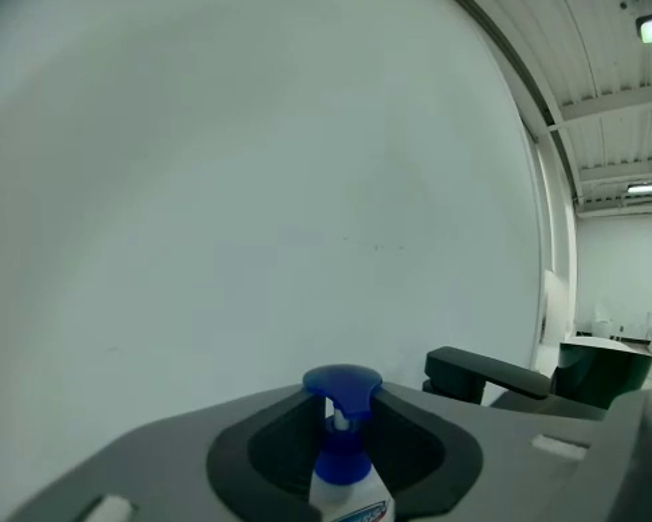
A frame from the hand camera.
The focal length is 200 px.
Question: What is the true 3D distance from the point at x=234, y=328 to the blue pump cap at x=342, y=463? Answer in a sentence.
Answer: Taking depth into account, the point at x=234, y=328 and the blue pump cap at x=342, y=463 are 10.5cm apart.

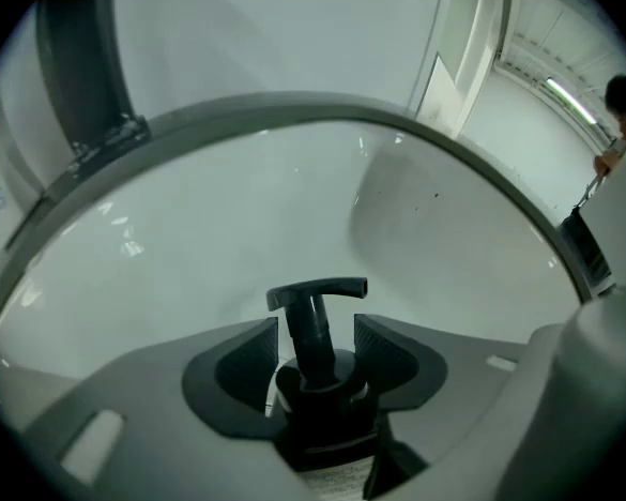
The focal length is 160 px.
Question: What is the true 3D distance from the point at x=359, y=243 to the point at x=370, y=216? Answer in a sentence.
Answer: Taking depth into account, the point at x=359, y=243 and the point at x=370, y=216 are 2.9cm apart.

